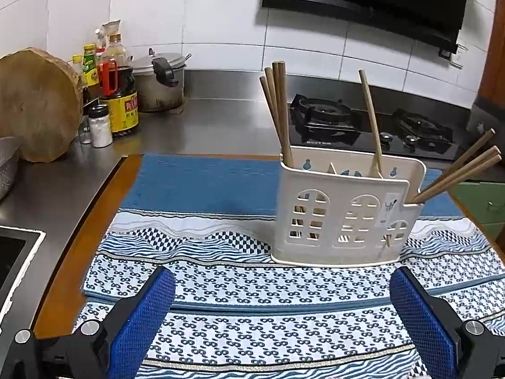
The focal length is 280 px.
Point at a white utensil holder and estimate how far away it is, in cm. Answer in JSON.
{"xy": [337, 219], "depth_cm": 31.7}
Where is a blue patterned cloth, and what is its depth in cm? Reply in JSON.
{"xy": [270, 364], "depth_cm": 24.2}
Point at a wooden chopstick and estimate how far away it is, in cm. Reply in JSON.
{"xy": [489, 158], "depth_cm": 24.9}
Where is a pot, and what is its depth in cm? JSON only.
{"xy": [158, 73], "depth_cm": 71.3}
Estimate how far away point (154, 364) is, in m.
0.219
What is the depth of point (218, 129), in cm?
76.7
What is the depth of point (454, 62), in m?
1.068
